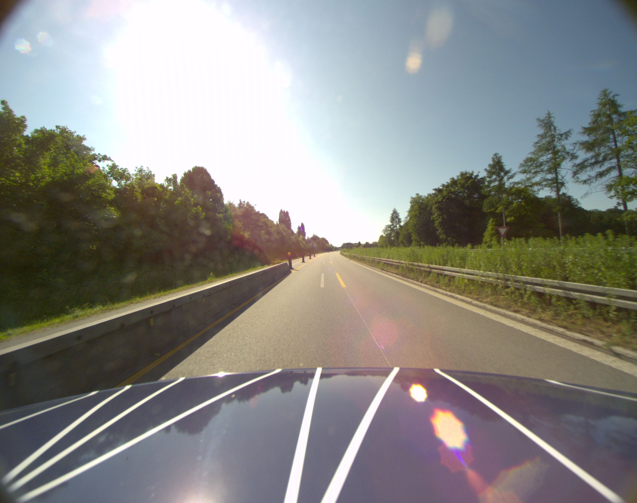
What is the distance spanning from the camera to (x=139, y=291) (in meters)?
11.9

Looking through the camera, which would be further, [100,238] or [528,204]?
[528,204]

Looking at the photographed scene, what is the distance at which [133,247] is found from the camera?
13.9 meters

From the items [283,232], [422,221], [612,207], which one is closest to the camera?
[612,207]

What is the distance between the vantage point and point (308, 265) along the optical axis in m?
25.2

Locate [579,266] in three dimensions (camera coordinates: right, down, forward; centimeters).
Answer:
(525, 30, 455)

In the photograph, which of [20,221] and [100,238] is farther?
[100,238]

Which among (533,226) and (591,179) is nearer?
(591,179)

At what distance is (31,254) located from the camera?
9.40m

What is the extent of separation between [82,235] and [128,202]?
4.08m

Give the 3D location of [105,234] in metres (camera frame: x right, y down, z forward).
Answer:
(-11.55, -0.89, 12.49)

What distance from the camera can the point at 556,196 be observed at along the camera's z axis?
65.9ft

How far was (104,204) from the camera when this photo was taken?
1443 cm

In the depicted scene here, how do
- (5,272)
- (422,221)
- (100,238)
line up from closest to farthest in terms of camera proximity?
1. (5,272)
2. (100,238)
3. (422,221)

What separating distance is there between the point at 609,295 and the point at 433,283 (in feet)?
17.0

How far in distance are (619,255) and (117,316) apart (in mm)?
11574

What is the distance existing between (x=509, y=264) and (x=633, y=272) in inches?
86.9

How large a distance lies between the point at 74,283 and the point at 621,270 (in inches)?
682

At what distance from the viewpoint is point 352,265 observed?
2405cm

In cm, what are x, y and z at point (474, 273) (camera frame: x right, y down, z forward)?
(444, 63, 643)

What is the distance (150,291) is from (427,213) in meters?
44.1

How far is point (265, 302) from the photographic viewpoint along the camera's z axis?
298 inches

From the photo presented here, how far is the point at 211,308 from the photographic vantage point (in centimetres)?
527
